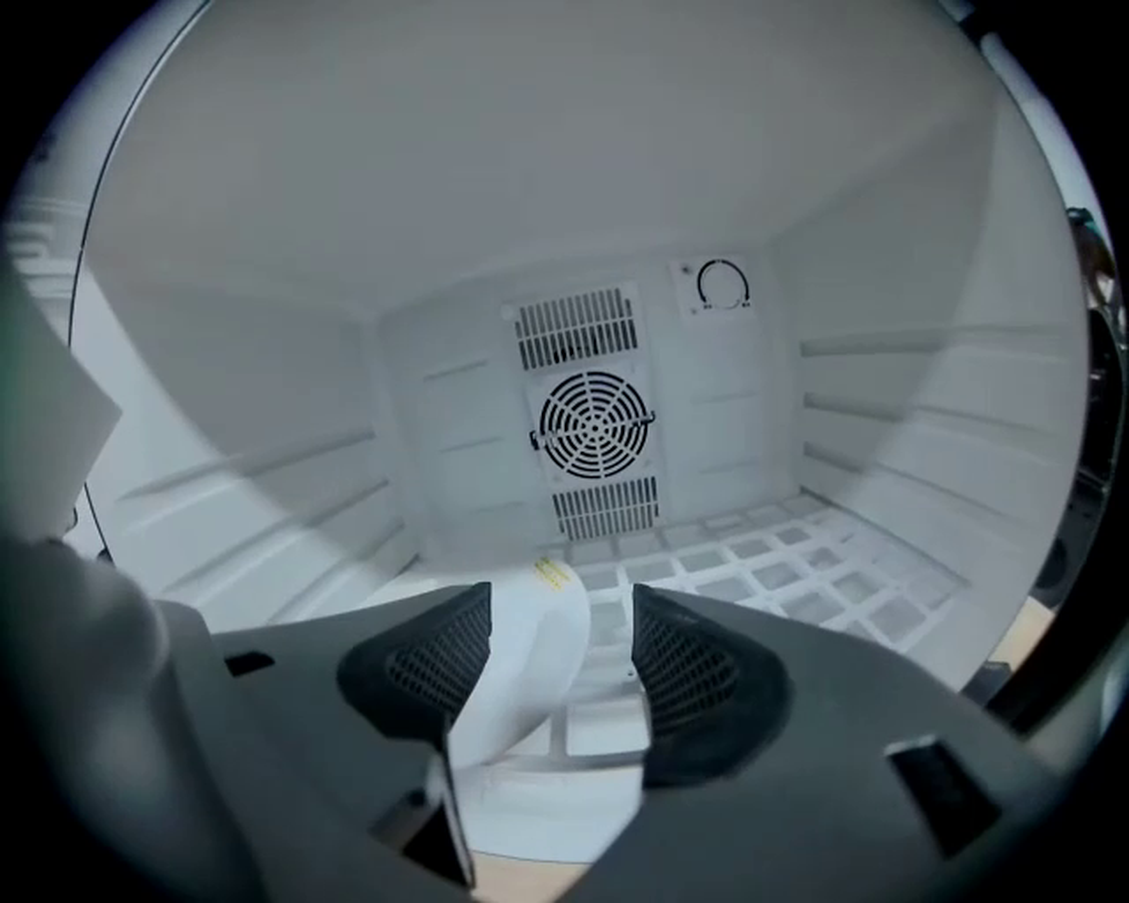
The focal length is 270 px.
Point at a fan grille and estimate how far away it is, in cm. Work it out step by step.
Position in the image: (593, 418)
Endpoints: (546, 451), (640, 400)
Size in pixels = √((640 - 546)² + (451 - 400)²) = 107 px
Physical size ≈ 8.1 cm
Depth = focal length × physical size / size in pixels = 270 × 8.1 / 107 = 20.4 cm
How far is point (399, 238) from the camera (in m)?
0.11
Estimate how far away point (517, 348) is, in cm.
19.0
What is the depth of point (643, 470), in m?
0.21
